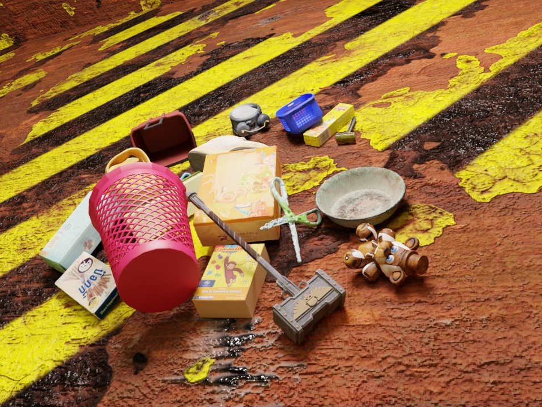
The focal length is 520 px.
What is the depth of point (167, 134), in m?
1.187
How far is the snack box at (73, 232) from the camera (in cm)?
105.0
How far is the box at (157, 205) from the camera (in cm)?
105.6
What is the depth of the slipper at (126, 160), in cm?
112.7
